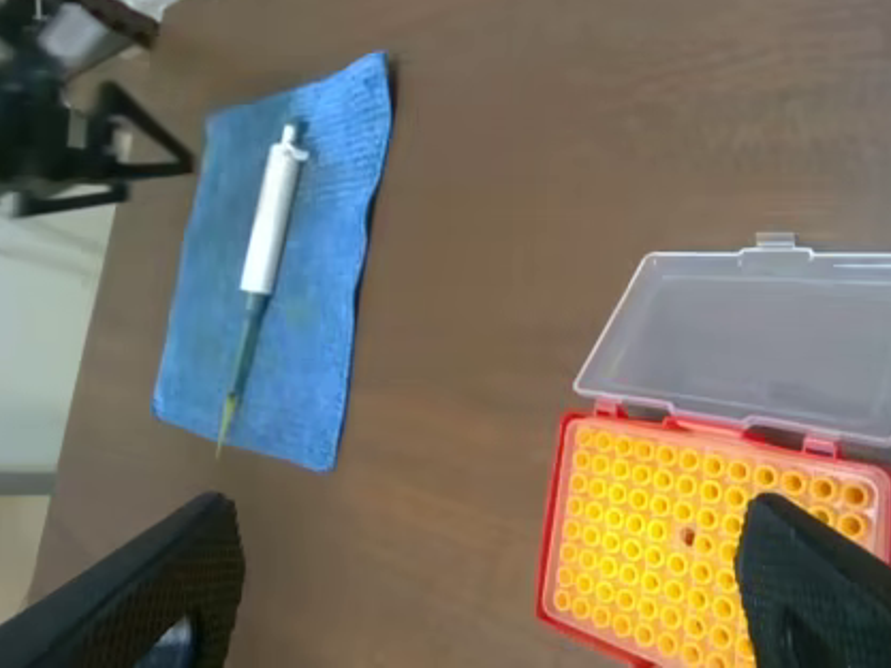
Question: In gripper coordinates, how is the tip box near <706, 538> offset from the fingertips?
Answer: 73mm right, 113mm down and 103mm forward.

Question: What lateral offset do the fingertips have to make up to be aligned with the cloth near <310, 306>?
Answer: It's 140mm left.

